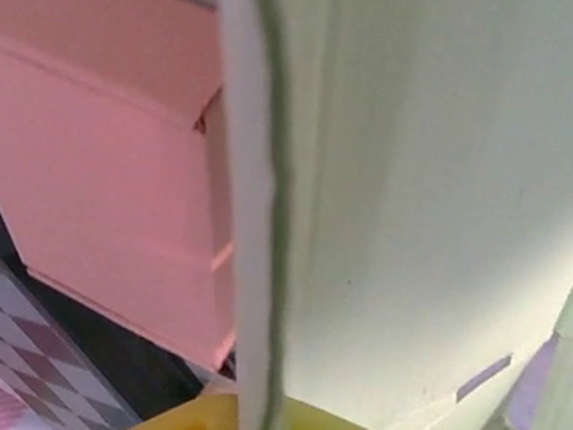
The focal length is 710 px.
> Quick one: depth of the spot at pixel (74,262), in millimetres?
Approximately 281 mm
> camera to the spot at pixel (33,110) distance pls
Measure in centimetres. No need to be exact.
Approximately 21 cm
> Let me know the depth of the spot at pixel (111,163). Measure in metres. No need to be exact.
Approximately 0.21 m
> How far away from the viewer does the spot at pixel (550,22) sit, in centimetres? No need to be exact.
Approximately 13 cm
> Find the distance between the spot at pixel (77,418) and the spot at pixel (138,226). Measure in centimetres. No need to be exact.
Approximately 31 cm
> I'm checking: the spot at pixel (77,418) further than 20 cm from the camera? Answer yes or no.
Yes
